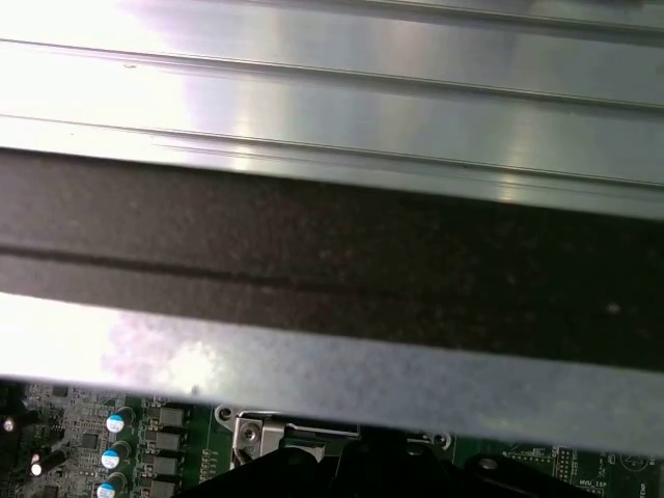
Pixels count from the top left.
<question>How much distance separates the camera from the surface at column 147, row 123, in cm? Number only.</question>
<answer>21.2</answer>
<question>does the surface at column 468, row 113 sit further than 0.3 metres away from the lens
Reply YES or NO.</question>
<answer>NO</answer>
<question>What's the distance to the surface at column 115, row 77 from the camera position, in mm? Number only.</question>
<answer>210</answer>
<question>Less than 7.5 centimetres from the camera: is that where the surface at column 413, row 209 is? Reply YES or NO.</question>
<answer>YES</answer>
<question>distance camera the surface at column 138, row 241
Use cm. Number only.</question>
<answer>3.3</answer>
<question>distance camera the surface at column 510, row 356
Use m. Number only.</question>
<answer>0.032</answer>
